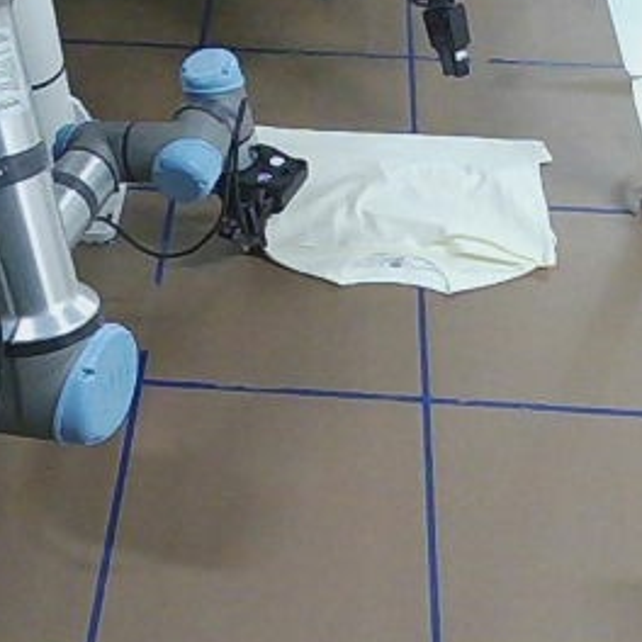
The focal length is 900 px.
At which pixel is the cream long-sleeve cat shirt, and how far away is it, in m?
(438, 212), 1.442 m
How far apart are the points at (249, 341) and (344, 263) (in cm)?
20.9
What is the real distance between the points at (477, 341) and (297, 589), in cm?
47.0
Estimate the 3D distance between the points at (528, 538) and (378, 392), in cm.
28.0
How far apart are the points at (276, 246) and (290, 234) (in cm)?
3.9
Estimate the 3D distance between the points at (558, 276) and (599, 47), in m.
0.63
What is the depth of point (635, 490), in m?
1.16
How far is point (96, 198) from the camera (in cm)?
107.8
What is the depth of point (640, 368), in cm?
126.5
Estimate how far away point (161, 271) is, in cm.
137.3
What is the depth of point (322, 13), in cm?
177.9
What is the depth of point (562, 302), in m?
1.34
